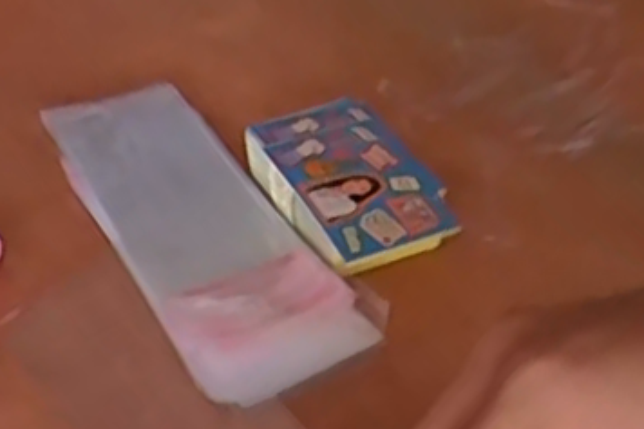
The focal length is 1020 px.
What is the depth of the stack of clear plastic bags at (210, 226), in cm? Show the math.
Opposite edges: (119, 95), (301, 380)
Actual size ≈ 16.4 cm
Size in the image = √((301 - 119)² + (380 - 95)²) = 338 px
Depth = focal length · actual size / size in the image = 1020 · 16.4 / 338 = 49.5 cm
